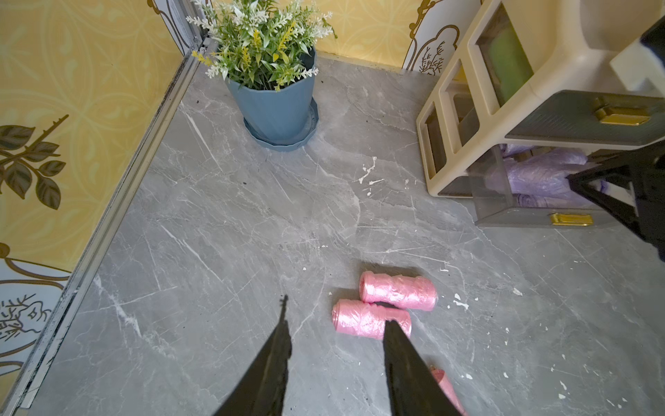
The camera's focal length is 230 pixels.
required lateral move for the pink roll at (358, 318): Right.
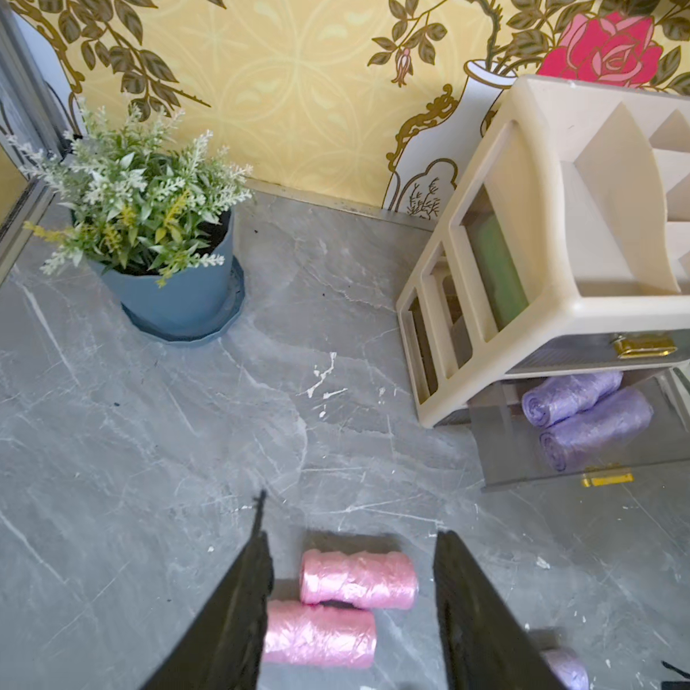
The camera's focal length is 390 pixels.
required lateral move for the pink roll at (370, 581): Right.
